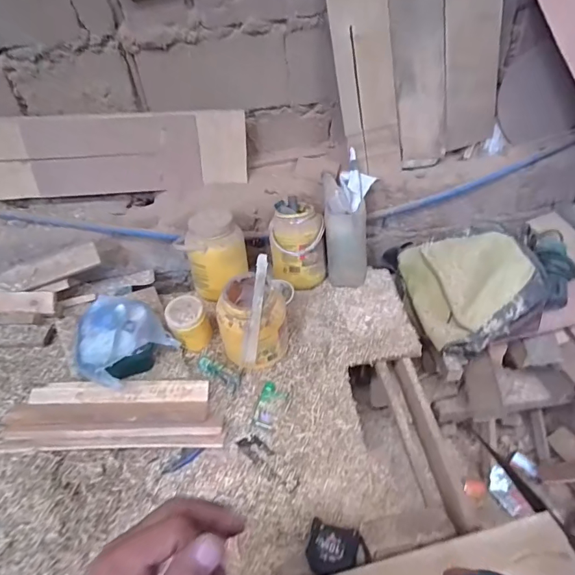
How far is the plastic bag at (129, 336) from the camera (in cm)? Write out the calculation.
Endpoints: (78, 373), (160, 319)
Physical size ≈ 23.1 cm
Size in the image = √((160 - 78)² + (373 - 319)²) = 98 px
Focal length ≈ 410 px
Depth = focal length · physical size / size in the image = 410 · 23.1 / 98 = 96.6 cm
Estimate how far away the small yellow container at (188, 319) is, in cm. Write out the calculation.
Endpoints: (178, 295), (199, 352)
Physical size ≈ 14.7 cm
Size in the image = √((199 - 178)² + (352 - 295)²) = 61 px
Depth = focal length · physical size / size in the image = 410 · 14.7 / 61 = 98.8 cm
